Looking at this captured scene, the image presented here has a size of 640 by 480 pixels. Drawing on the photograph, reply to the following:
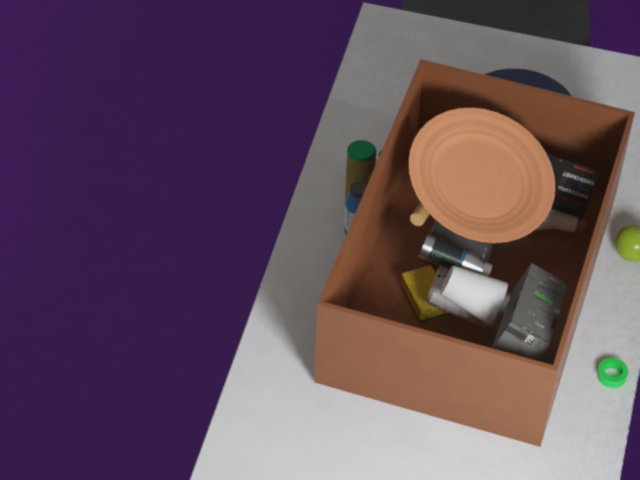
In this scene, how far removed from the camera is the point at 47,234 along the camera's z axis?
4.281 metres

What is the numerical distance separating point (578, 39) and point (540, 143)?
883mm

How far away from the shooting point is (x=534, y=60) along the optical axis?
11.644 ft

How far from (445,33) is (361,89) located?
23.8cm

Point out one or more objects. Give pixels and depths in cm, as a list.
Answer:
- plate [482, 175]: 311.6 cm
- bottle [451, 256]: 302.2 cm

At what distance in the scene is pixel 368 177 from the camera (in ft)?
10.588

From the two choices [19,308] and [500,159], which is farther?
[19,308]

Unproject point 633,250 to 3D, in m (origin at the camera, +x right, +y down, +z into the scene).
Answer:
(0.563, 0.019, 3.176)

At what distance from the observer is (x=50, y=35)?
15.489 ft

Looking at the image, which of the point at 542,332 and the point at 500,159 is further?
the point at 500,159

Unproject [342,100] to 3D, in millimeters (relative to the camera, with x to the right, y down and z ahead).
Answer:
(44, -274, 3465)

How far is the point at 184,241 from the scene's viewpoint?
427.7 cm

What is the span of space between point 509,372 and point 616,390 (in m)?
0.293

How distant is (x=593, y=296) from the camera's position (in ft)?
10.395

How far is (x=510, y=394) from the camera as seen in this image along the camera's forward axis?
2.878 metres

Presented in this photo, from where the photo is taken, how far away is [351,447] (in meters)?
2.952

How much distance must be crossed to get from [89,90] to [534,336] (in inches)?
80.68

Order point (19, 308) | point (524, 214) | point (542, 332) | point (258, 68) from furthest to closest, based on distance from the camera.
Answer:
point (258, 68) → point (19, 308) → point (524, 214) → point (542, 332)
